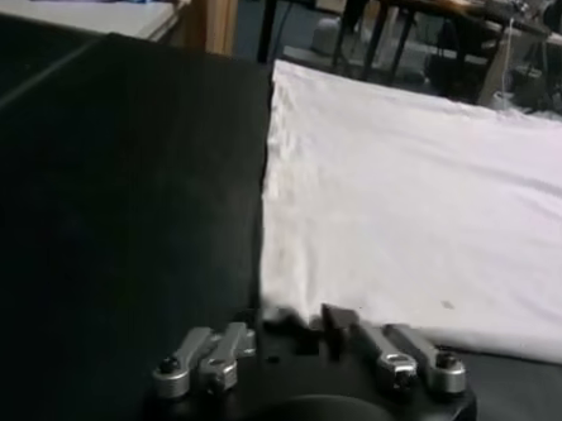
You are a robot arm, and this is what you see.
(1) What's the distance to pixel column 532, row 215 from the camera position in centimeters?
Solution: That's 38.6cm.
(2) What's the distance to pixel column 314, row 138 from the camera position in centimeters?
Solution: That's 43.1cm.
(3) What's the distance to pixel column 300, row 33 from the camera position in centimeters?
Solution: That's 427.0cm.
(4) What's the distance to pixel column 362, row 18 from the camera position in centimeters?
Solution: That's 375.1cm.
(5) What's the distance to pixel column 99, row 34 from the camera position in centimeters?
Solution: That's 56.7cm.
